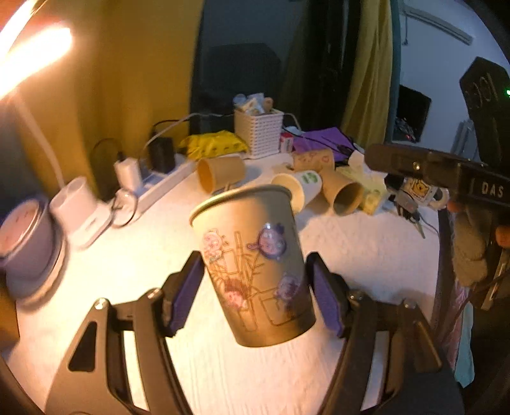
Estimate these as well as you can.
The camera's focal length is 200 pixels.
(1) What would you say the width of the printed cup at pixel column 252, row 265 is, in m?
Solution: 0.051 metres.
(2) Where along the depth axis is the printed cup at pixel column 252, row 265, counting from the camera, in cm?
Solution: 8.9 centimetres.
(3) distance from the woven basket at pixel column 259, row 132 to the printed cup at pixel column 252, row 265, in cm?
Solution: 40.7 centimetres.
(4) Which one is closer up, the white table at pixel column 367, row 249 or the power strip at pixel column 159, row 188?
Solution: The white table.
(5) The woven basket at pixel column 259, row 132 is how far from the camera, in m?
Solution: 0.442 metres.
